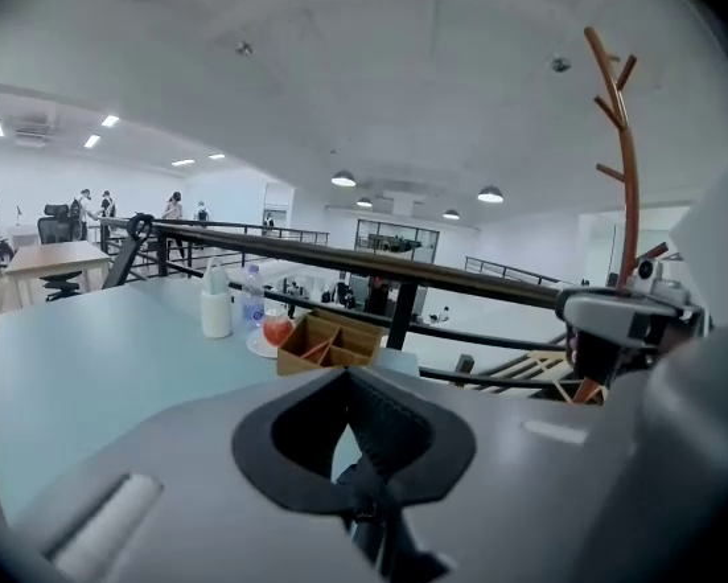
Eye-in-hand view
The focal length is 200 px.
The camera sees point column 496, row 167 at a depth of 380 cm.
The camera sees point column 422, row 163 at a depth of 454 cm.
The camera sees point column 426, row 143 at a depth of 370 cm.
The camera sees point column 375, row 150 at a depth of 435 cm.
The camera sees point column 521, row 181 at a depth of 397 cm.
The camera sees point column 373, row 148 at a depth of 430 cm.
